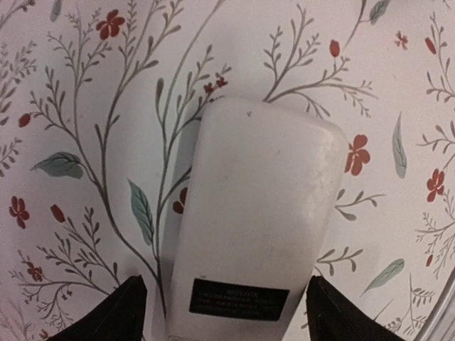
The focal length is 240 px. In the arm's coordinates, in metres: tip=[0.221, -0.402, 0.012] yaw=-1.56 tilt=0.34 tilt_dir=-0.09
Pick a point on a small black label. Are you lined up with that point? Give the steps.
Small black label: at (215, 298)
Going straight down, the gripper lands at: (226, 292)
Offset right in the image ≈ -0.005 m
Offset up in the image ≈ 0.003 m
Image right, in the arm's axes = (cos(yaw), sin(yaw)) = (cos(-1.56), sin(-1.56)) = (0.011, -1.000)
Image up, in the arm's axes = (-sin(yaw), cos(yaw)) = (1.000, 0.011)
Move = offset right × image right + offset up × image up = -0.005 × (0.011, -1.000) + 0.003 × (1.000, 0.011) = (0.003, 0.005) m
Target = tip + move = (0.221, -0.402) + (0.003, 0.005) = (0.224, -0.397) m
Distance to move = √(0.003² + 0.005²) = 0.006 m
Lined up (within 0.02 m)? 0.006 < 0.02, so yes
